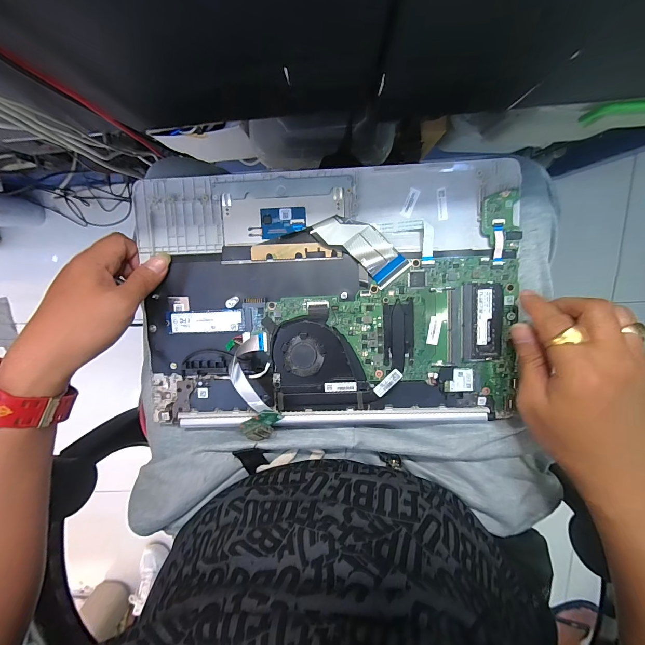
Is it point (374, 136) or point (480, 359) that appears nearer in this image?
point (480, 359)

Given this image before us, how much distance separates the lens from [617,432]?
20.5 cm

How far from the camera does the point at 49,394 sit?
244mm

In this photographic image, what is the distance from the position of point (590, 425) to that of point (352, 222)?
0.234m

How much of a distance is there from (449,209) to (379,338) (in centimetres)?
13.4

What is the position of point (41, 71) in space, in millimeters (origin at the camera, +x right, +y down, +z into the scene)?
(-184, -164, 207)

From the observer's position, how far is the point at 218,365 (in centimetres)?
30.9

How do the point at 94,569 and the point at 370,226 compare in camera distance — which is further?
the point at 94,569

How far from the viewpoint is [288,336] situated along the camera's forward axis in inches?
11.89

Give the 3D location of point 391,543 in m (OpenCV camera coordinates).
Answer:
(0.052, 0.166, 0.238)

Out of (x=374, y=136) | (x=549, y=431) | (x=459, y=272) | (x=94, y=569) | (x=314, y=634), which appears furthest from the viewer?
(x=94, y=569)

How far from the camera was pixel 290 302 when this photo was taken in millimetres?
300

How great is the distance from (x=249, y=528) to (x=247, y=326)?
0.169m

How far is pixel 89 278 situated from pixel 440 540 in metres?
0.354

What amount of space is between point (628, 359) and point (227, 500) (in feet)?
1.094

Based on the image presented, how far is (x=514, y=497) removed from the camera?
1.026 feet

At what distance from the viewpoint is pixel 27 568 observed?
0.250 metres

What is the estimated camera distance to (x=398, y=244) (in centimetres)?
29.1

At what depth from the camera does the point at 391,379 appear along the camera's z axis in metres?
0.298

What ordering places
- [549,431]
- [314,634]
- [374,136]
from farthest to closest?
[374,136]
[549,431]
[314,634]

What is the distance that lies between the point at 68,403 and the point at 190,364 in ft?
0.326

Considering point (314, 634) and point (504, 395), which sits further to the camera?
point (504, 395)

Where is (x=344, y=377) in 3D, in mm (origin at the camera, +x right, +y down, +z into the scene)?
(21, 52, 302)
